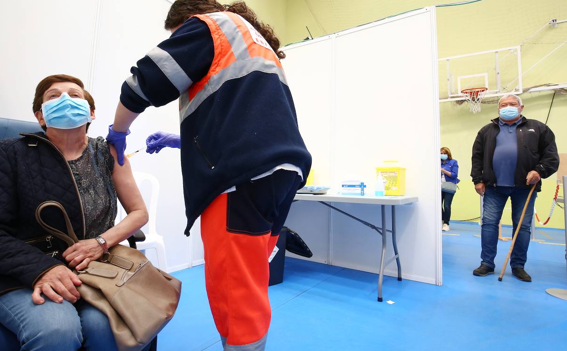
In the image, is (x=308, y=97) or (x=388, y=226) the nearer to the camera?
(x=388, y=226)

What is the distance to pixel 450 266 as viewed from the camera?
310 cm

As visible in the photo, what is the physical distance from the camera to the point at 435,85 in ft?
8.39

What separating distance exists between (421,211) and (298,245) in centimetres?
108

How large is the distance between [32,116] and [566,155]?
505 centimetres

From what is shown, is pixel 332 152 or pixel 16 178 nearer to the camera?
pixel 16 178

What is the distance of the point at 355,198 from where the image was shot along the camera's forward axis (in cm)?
225

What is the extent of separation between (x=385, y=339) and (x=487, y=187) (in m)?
2.02

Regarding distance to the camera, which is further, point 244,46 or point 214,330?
point 214,330

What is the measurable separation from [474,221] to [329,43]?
16.8 ft

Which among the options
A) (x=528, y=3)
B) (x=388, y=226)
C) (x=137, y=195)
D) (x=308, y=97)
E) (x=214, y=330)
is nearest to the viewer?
(x=137, y=195)

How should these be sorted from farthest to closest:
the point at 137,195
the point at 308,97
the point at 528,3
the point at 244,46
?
the point at 528,3, the point at 308,97, the point at 137,195, the point at 244,46

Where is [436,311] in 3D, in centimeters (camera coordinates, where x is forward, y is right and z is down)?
(200, 95, 84)

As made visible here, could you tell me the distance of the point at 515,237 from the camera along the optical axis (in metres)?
2.71

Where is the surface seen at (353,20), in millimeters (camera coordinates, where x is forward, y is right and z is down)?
(6274, 1391, -3111)

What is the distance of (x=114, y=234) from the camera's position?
3.23ft

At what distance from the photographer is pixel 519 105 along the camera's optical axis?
283cm

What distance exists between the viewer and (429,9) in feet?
8.50

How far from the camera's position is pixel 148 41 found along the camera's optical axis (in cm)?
238

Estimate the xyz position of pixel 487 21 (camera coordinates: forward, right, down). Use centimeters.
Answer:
(583, 372, -282)

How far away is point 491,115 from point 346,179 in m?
4.89

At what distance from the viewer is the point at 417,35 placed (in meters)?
2.64

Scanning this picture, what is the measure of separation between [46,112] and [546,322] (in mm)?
2685
